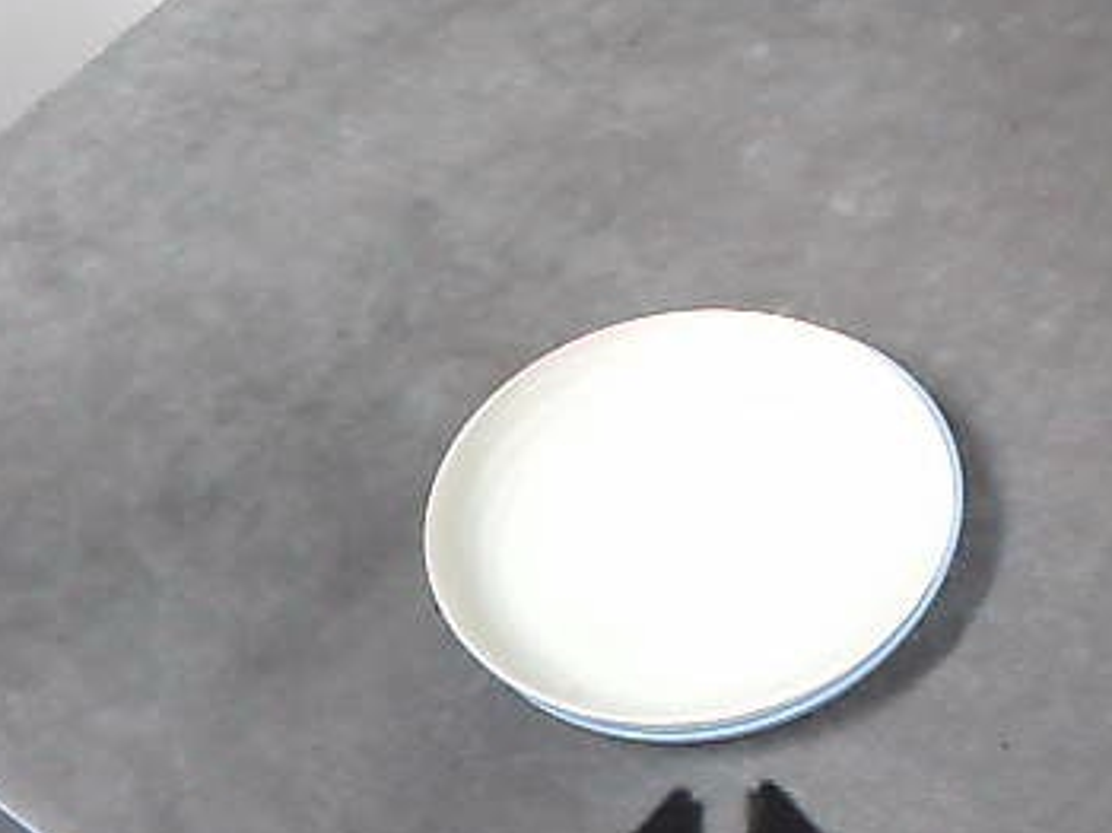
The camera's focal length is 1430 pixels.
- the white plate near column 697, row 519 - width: 209 mm
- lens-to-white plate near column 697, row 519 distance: 565 mm
